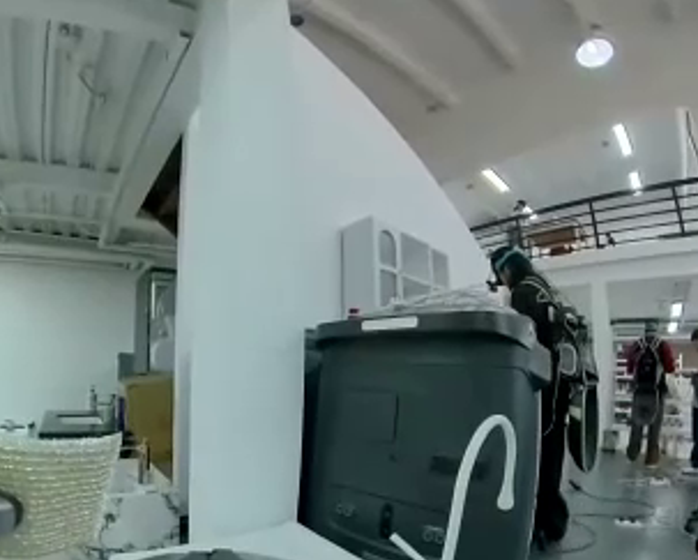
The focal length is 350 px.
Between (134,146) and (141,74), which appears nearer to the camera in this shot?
(141,74)

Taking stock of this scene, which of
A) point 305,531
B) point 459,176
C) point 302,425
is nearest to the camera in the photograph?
point 305,531

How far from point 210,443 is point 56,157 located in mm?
2603

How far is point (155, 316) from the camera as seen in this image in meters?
2.162

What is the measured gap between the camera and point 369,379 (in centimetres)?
82.3

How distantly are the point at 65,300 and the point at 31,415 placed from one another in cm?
131.8

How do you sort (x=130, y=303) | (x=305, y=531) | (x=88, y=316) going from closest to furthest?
(x=305, y=531) < (x=88, y=316) < (x=130, y=303)

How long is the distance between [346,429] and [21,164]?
9.487 ft

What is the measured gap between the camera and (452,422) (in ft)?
2.316

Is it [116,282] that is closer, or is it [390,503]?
[390,503]

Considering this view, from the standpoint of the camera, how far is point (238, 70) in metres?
0.950

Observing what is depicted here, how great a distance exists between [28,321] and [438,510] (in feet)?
12.695

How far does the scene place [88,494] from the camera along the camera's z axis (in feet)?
0.481

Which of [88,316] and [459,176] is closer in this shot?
[88,316]

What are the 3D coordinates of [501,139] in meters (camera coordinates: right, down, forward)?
(2.386, -2.178, 5.677)

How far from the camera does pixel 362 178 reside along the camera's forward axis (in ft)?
8.426

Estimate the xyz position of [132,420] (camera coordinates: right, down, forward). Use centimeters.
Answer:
(-103.9, 66.7, 137.8)

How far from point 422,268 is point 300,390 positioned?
1891 millimetres

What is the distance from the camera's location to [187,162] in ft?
5.561

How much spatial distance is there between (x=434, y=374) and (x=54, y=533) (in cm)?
72.8

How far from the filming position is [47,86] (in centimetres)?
145.5

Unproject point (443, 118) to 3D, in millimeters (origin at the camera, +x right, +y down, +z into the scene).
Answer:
(1642, -2665, 6136)

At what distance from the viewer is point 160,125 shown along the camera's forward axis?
1.765 m
